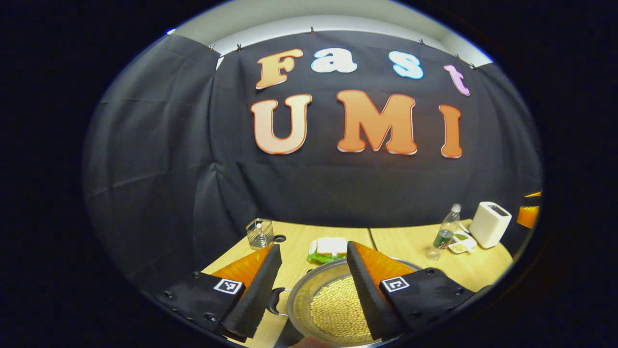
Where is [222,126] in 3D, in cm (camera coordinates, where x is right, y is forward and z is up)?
(-44.5, 66.4, 28.8)

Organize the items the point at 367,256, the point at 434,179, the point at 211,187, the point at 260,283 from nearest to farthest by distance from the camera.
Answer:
the point at 260,283 → the point at 367,256 → the point at 434,179 → the point at 211,187

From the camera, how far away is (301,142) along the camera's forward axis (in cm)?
62.5

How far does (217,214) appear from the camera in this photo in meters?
0.63

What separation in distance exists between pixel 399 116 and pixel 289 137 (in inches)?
18.77

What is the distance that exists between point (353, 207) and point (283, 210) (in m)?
0.34

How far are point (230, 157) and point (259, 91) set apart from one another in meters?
0.42

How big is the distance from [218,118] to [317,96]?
0.51 meters

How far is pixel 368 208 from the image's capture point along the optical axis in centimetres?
61.8

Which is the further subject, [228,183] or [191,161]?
[228,183]

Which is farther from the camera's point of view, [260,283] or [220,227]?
[220,227]

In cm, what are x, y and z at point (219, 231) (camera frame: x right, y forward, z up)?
(-44.3, 62.3, -31.6)

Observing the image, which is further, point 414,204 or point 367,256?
point 414,204

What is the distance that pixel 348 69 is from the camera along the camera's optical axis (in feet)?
1.71

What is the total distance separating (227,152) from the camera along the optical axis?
690 mm

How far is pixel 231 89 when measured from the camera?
653 mm

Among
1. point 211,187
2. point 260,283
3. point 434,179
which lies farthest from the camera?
point 211,187

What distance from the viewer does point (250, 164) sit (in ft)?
2.37

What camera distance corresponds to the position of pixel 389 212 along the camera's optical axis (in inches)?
23.49

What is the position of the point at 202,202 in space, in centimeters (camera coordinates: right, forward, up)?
(-49.2, 57.0, -14.0)

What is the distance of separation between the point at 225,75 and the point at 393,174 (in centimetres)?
111.3

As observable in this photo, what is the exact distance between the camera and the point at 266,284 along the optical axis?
0.08 meters

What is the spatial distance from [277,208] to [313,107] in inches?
22.16
